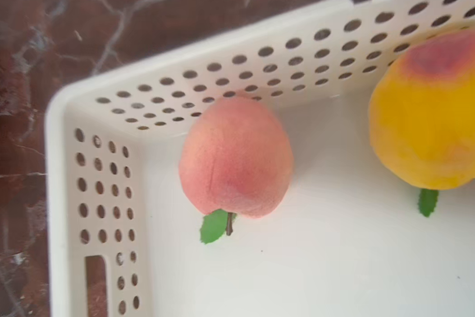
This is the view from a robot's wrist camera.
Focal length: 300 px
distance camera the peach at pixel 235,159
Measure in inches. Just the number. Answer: 6.5
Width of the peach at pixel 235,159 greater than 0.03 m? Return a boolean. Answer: True
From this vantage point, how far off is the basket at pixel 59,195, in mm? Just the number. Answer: 174
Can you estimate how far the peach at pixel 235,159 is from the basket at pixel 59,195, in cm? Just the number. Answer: 10.3
